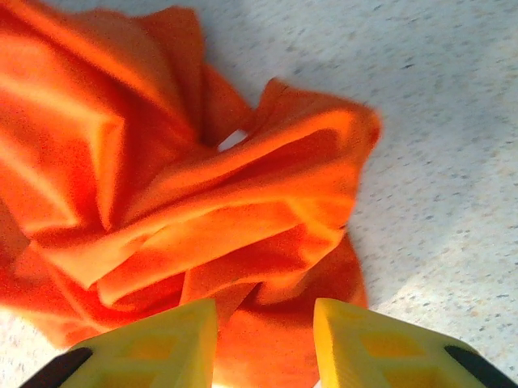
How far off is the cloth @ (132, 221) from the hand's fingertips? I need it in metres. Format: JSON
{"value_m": 0.108}
